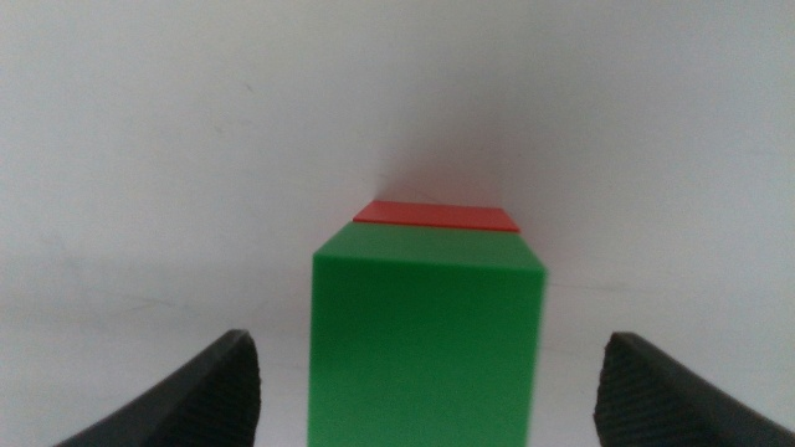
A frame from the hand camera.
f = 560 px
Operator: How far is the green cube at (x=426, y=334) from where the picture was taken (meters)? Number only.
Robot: 0.120
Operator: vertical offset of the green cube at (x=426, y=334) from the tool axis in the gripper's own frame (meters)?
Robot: up by 0.008
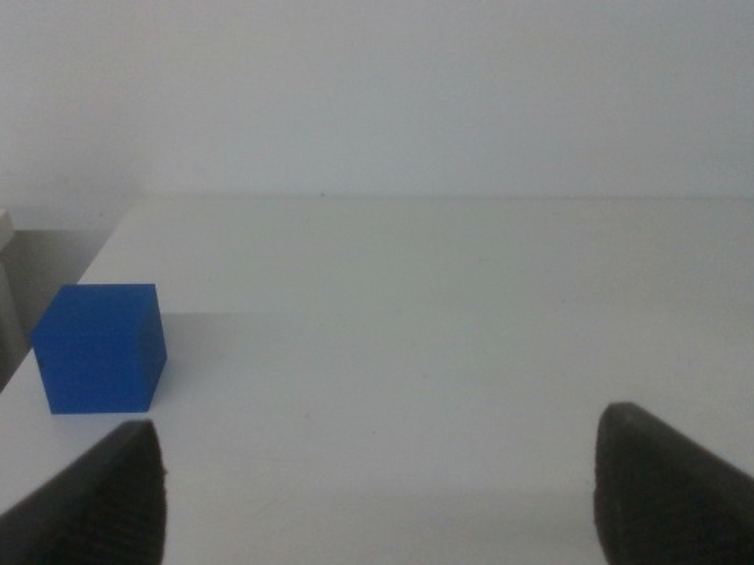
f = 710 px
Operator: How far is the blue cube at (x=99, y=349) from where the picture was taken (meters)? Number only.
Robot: 0.363
